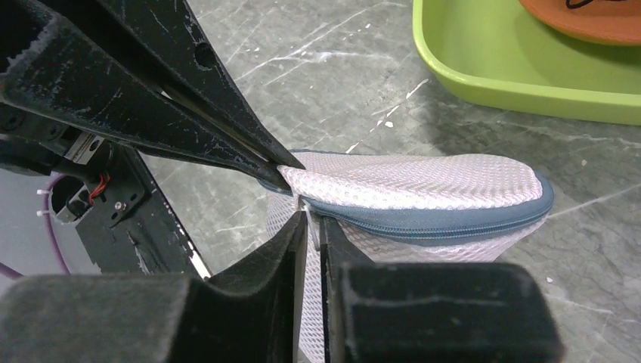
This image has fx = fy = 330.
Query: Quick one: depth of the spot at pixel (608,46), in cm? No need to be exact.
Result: 30 cm
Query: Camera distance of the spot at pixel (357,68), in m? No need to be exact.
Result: 0.37 m
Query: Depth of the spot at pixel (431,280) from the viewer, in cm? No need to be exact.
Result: 3 cm
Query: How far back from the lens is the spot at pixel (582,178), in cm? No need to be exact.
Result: 28 cm
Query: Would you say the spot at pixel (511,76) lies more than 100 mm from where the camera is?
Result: Yes
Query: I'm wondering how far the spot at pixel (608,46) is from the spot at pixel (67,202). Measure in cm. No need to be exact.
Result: 64 cm
